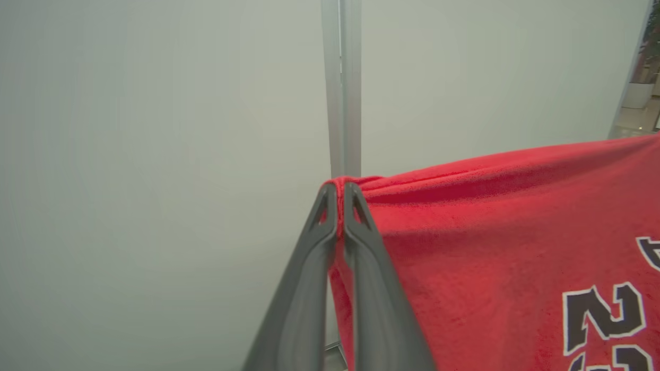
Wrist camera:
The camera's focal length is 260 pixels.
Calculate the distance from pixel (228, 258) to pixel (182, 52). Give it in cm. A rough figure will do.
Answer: about 39 centimeters
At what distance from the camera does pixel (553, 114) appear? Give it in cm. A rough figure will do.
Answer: about 72 centimeters
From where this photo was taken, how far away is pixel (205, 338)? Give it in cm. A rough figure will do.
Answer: about 60 centimeters
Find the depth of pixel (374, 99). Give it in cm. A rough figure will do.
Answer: about 52 centimeters
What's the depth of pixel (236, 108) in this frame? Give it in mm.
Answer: about 435 millimeters
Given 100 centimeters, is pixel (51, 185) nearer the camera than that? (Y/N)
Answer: Y
